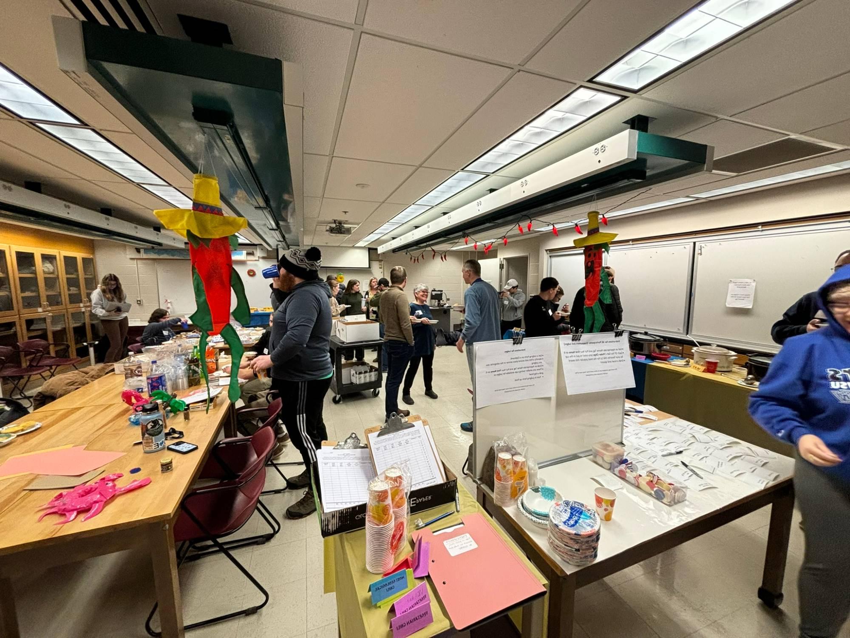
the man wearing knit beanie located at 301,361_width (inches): 17.7
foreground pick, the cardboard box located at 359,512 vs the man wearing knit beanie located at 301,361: cardboard box
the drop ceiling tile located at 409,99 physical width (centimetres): 59.9
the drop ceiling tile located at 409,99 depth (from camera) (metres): 1.891
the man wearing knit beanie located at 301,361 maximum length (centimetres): 152.2
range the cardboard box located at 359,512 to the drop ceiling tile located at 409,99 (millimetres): 1806
